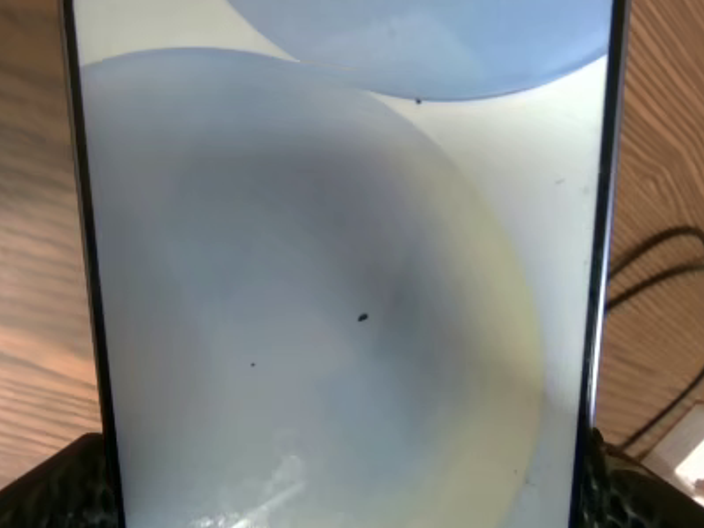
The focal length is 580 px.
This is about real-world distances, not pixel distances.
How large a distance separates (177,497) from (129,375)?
22mm

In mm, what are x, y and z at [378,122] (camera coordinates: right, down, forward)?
(4, -19, 78)

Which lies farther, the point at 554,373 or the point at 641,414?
the point at 641,414

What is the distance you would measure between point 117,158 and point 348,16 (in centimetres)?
3.7

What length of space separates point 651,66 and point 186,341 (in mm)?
264

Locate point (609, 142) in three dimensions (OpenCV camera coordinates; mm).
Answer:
(35, -17, 78)

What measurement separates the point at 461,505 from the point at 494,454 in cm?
1.0

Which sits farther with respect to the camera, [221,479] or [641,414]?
[641,414]

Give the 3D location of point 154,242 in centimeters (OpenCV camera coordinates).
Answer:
(-2.8, -0.3, 8.2)

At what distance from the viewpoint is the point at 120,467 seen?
0.296 feet

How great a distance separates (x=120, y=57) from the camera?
7.7 cm

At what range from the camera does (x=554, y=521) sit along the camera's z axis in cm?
8.8

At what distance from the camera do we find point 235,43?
0.252 ft

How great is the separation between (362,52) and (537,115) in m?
0.025

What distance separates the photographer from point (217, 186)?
81 millimetres

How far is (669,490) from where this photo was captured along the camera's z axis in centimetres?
7.2

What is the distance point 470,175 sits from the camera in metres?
0.079

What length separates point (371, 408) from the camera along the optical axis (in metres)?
0.087

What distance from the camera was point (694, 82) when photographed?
27.9cm

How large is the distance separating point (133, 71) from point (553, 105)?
5.7 centimetres
